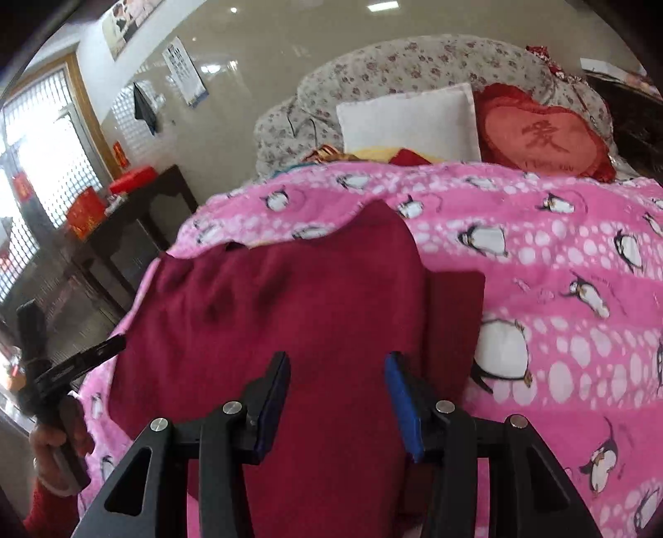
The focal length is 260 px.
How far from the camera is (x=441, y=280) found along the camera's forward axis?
0.500 ft

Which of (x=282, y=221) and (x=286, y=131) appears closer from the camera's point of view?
(x=282, y=221)

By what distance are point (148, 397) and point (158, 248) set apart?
2.514 metres

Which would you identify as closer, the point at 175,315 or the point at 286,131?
the point at 175,315

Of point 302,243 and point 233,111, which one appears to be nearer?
point 302,243

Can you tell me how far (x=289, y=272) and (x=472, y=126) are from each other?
2.131ft

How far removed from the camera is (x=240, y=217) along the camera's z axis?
35.2 centimetres

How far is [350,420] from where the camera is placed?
0.128 metres

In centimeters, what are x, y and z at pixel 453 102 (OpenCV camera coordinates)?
(31.8, -50.8, 48.0)

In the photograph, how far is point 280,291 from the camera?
0.204 m

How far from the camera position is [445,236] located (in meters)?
0.232

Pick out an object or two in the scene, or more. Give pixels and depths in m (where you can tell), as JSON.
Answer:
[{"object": "red heart cushion", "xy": [538, 136]}, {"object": "white pillow", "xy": [410, 119], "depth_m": 0.533}, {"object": "dark side table", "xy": [153, 206]}, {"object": "floral quilt", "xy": [414, 62]}]

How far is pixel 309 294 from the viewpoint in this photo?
0.610 ft

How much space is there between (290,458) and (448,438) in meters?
0.107

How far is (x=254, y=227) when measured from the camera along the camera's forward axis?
329mm

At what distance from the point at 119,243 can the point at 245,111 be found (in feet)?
3.476

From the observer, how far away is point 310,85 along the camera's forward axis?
2.192ft

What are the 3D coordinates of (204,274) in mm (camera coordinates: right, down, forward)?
(-153, -23, 276)
